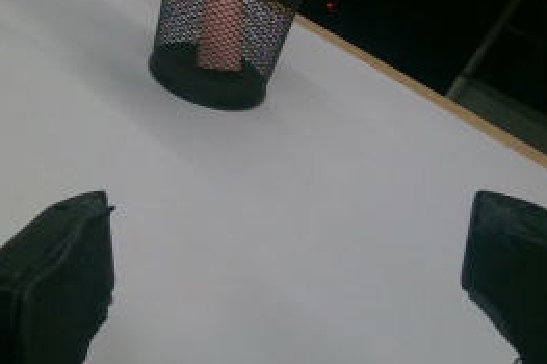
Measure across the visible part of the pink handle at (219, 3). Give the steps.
True size ≈ 2.1 cm
Opposite edges: (204, 2), (241, 6)
Apparent size = √((241 - 204)² + (6 - 2)²) = 37 px
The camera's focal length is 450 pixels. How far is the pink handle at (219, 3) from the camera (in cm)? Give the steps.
Distance = focal length · true size / apparent size = 450 · 2.1 / 37 = 25.5 cm
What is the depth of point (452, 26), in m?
1.54
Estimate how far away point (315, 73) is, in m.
0.39
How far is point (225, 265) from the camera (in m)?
0.19
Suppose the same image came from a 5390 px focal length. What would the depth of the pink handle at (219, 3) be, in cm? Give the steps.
Distance = focal length · true size / apparent size = 5390 · 2.1 / 37 = 305.9 cm
